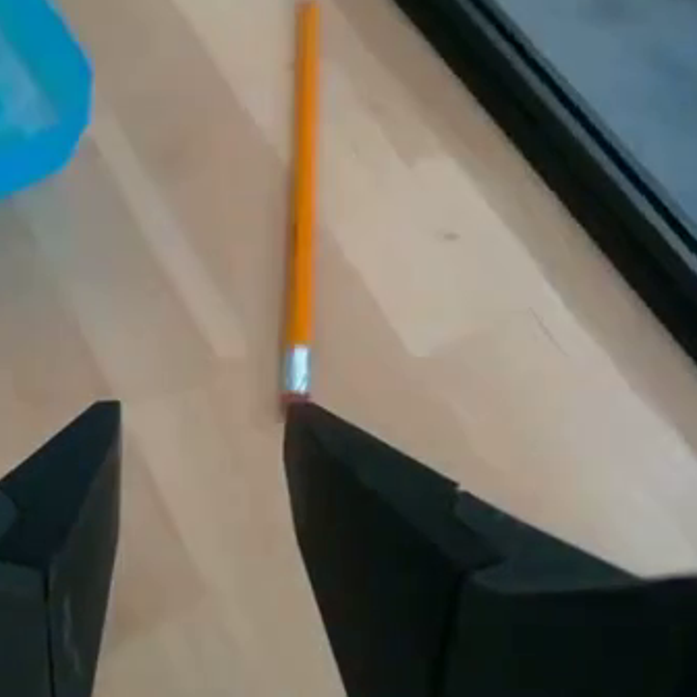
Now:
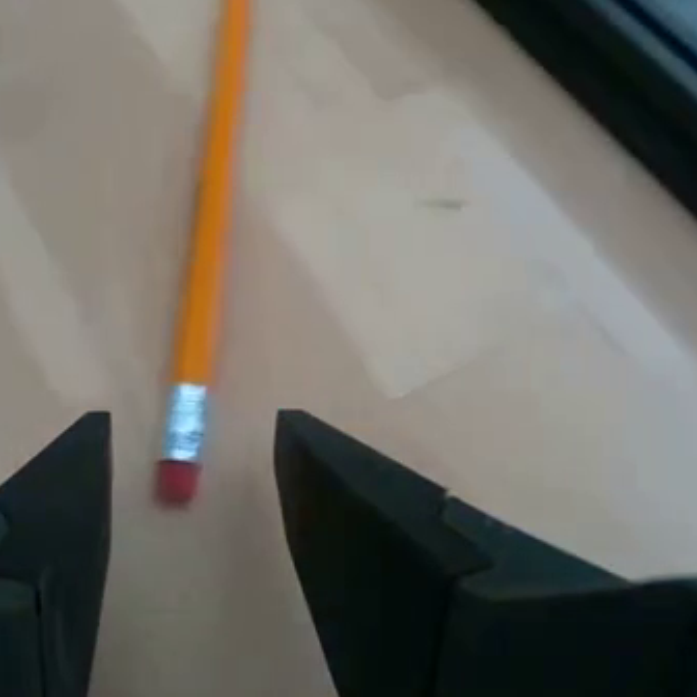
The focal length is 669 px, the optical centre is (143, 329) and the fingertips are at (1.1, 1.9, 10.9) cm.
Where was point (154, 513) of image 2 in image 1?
[282, 426]
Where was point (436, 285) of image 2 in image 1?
[443, 290]
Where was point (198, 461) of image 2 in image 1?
[307, 394]
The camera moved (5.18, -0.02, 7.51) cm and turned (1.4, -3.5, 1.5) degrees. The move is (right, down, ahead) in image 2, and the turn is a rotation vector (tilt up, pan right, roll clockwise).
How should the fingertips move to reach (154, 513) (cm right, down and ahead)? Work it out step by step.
Match in image 1: (282, 426)
Lens distortion: small
With the camera's turn undone = (282, 426) rotated by (-1.4, 3.5, -1.5) degrees = (329, 440)
Parallax in x = 329 - 154 = 175 px
Pixels from centre = 329 - 143 = 186 px
Depth = (focal length · move right - pixels from centre · move ahead) / parallax = (669 · 5.18 - 186 · 7.51) / 175 = (3465.42 - 1396.86) / 175 = 2068.56 / 175 = 11.8 cm
Right of the camera = (x - centre x) · depth / focal length = (154 - 143) · 11.8 / 669 = 0.2 cm
Down from the camera = (y - centre y) · depth / focal length = (513 - 329) · 11.8 / 669 = 3.2 cm
From the fingertips = (right, down, depth) - fingertips = (0.2, 3.2, 11.8) - (1.1, 1.9, 10.9) = (-0.9, 1.3, 0.9) cm
Between the fingers? maybe
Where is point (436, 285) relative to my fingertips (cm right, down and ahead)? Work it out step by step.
Match in image 1: (443, 290)
Lens distortion: small
With the camera's turn undone = (443, 290) rotated by (-1.4, 3.5, -1.5) degrees = (492, 297)
Parallax in x = 492 - 436 = 56 px
Pixels from centre = 492 - 143 = 349 px
Depth = (focal length · move right - pixels from centre · move ahead) / parallax = (669 · 5.18 - 349 · 7.51) / 56 = (3465.42 - 2620.99) / 56 = 844.43 / 56 = 15.1 cm
Right of the camera = (x - centre x) · depth / focal length = (436 - 143) · 15.1 / 669 = 6.6 cm
Down from the camera = (y - centre y) · depth / focal length = (285 - 329) · 15.1 / 669 = -1.0 cm
From the fingertips = (right, down, depth) - fingertips = (6.6, -1.0, 15.1) - (1.1, 1.9, 10.9) = (5.5, -2.9, 4.2) cm
Between the fingers? no
